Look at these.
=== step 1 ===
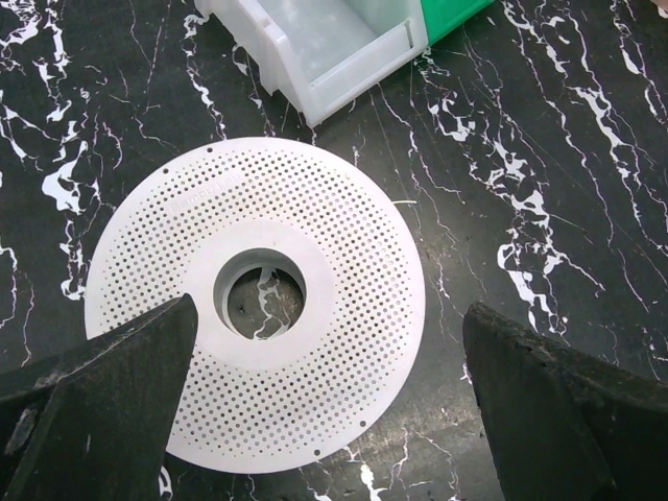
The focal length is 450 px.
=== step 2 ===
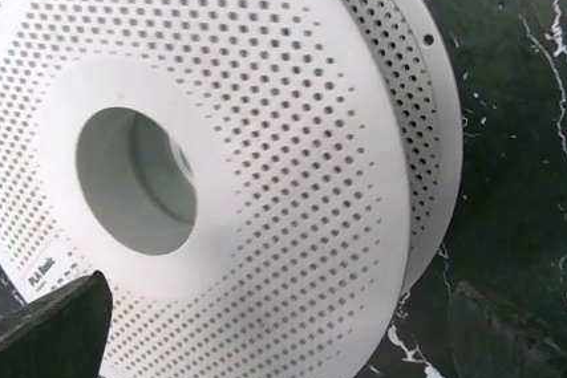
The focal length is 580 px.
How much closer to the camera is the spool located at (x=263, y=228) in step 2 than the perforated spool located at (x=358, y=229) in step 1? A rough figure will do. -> 4 inches
